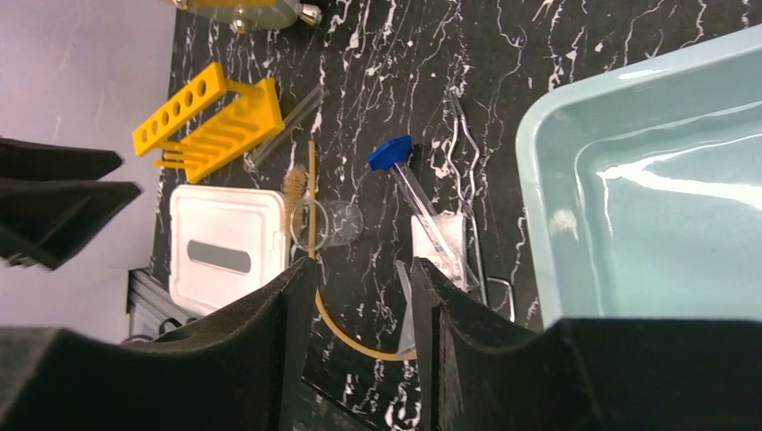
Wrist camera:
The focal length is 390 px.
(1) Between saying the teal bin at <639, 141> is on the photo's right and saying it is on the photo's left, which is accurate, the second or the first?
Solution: The first
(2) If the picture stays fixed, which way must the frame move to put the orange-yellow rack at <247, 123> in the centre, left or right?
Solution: Left
